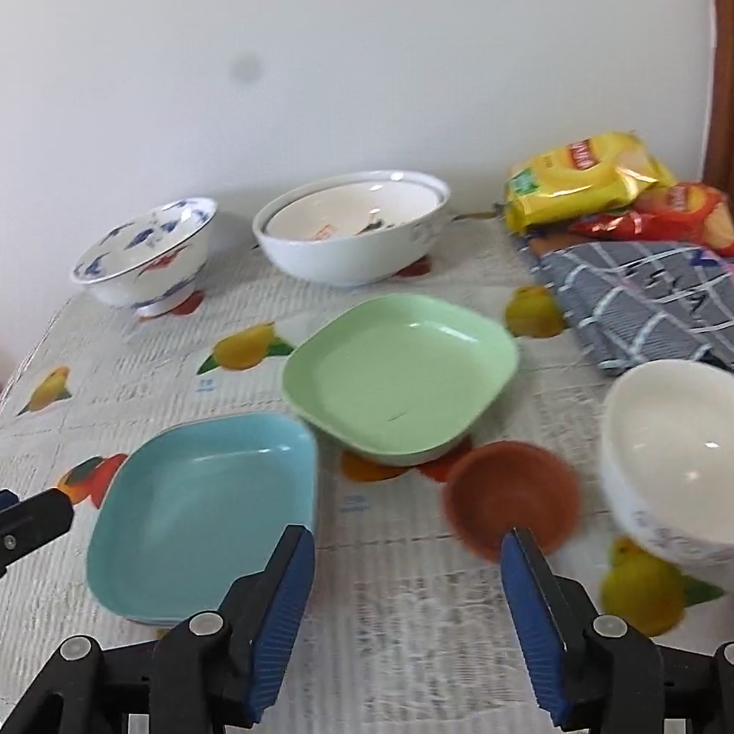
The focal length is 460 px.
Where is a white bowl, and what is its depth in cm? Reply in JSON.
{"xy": [704, 458], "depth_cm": 23.1}
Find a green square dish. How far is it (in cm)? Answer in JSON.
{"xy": [400, 377], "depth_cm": 33.0}
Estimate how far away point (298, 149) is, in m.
0.463
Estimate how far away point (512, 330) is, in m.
0.360
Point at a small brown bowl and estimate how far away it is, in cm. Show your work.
Pixel: (511, 495)
Opposite edges: (442, 507), (581, 491)
Span in pixels = √((581 − 442)² + (507 − 491)²) = 140 px
Real span ≈ 7.3 cm
Distance from the camera = focal length × real span / span in pixels = 460 × 7.3 / 140 = 24.0 cm
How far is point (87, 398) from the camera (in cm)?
35.5
